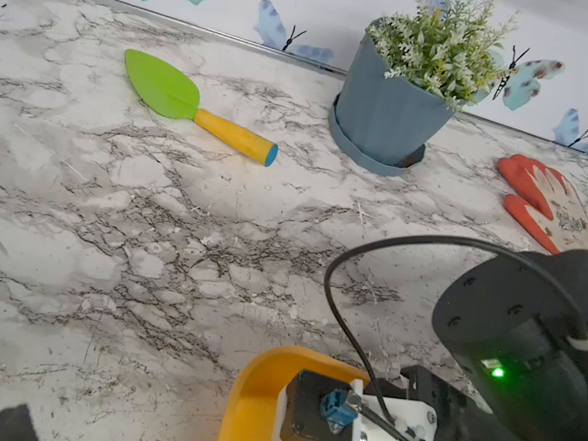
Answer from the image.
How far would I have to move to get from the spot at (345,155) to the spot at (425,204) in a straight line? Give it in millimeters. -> 111 mm
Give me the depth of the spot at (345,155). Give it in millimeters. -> 541 mm
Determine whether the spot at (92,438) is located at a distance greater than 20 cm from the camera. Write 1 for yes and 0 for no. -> 1
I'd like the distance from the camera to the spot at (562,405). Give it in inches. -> 6.8 in
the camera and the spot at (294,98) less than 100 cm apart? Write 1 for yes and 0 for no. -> 1
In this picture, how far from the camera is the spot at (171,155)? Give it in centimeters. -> 43.3 cm
